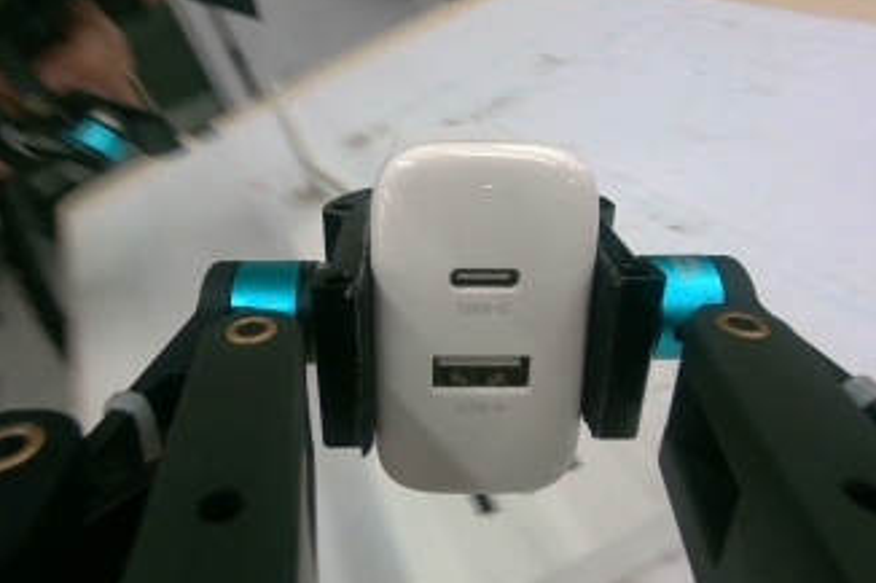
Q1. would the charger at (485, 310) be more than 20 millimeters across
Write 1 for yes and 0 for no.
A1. 1

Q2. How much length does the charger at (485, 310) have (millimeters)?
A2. close to 58 millimeters

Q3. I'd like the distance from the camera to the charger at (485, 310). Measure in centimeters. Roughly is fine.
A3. I'd estimate 9 centimeters.

